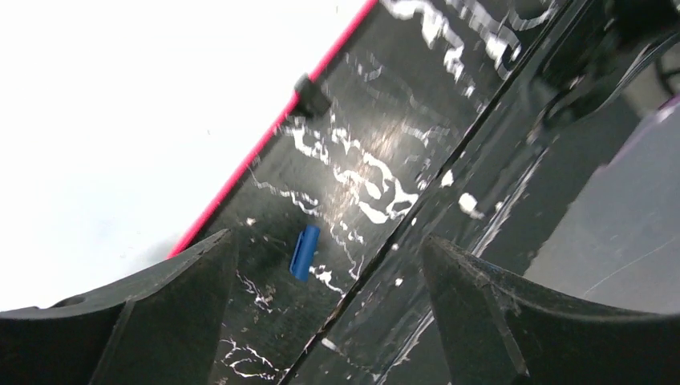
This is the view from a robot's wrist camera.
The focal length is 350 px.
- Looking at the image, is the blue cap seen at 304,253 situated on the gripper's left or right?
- left
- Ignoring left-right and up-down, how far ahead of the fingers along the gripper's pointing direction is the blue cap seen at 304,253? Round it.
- 5 cm
